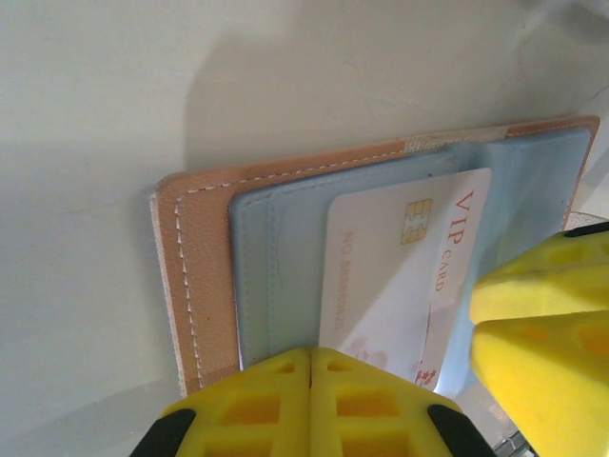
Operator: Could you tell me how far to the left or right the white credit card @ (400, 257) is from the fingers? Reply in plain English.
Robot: The sideways correction needed to align the end effector with the white credit card @ (400, 257) is 2.4 cm to the right.
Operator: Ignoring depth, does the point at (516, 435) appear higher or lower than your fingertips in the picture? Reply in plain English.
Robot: In the picture, the point at (516, 435) appears lower than the fingertips.
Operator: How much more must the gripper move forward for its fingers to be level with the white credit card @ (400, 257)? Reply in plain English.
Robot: Ignoring sideways offset, the white credit card @ (400, 257) is ahead of the fingertips along the gripper's pointing direction by 1.9 cm.
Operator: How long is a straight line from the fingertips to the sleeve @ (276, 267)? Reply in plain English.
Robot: The distance separating the sleeve @ (276, 267) from the fingertips is 3.0 cm.
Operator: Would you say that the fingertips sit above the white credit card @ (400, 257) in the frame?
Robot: No.
